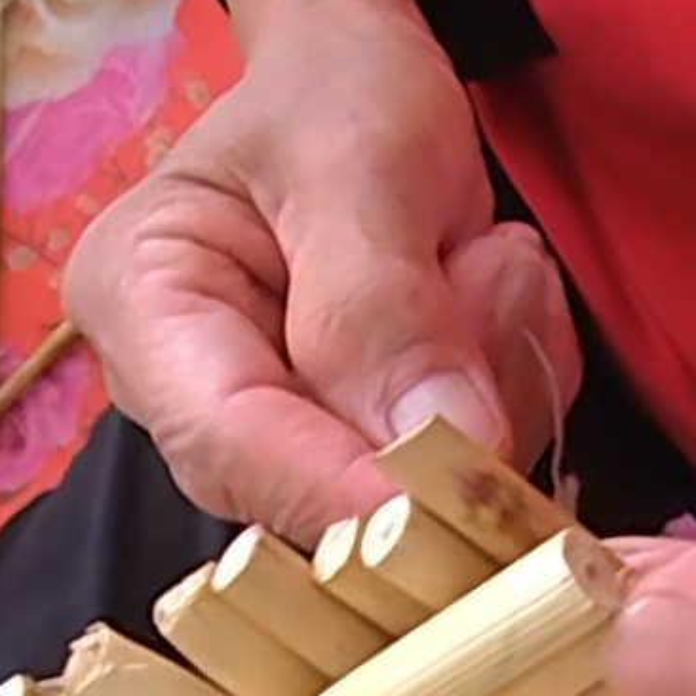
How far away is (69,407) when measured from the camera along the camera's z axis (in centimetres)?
69.5

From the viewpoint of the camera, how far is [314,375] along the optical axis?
0.184m

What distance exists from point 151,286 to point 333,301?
0.030 m

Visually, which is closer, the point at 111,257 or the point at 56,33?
the point at 111,257

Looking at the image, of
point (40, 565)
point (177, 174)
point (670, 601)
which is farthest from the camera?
point (40, 565)

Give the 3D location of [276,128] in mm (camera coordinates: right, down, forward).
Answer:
(-12, -37, 210)

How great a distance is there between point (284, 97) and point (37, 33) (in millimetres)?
665

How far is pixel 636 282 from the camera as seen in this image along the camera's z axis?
0.341 meters

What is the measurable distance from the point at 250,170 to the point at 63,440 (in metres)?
0.508

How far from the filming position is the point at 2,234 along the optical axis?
74.6 cm

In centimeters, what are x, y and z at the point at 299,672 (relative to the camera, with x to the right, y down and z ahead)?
(-0.6, 3.9, 15.4)

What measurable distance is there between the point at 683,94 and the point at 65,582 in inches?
6.74

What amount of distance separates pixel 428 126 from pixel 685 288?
0.150 metres

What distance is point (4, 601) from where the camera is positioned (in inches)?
10.31

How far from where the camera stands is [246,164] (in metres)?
0.206

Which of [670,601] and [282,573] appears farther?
[282,573]

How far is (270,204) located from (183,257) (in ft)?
0.061

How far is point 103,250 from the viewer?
0.202 meters

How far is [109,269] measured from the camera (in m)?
0.199

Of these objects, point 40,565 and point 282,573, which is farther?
point 40,565

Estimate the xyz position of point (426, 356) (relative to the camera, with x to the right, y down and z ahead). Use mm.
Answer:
(11, 1, 180)

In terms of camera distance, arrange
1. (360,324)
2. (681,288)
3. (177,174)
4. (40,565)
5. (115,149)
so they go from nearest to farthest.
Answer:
(360,324)
(177,174)
(40,565)
(681,288)
(115,149)

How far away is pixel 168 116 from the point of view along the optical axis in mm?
799
